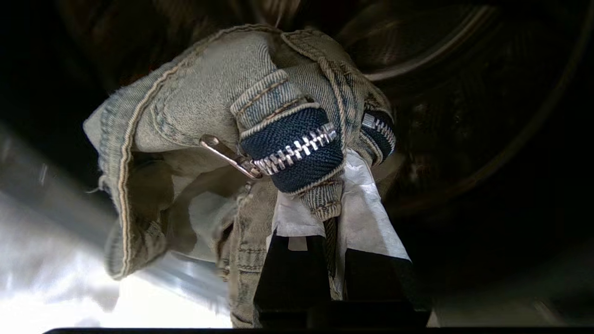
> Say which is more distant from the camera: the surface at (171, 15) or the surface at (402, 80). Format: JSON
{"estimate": "surface at (402, 80)"}
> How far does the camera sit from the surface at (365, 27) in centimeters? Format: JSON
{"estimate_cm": 53.5}
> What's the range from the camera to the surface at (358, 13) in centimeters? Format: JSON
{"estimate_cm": 52.1}
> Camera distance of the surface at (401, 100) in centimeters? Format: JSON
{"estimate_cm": 52.9}
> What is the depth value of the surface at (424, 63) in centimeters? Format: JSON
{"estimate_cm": 53.5}
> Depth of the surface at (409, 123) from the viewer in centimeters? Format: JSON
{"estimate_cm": 49.0}
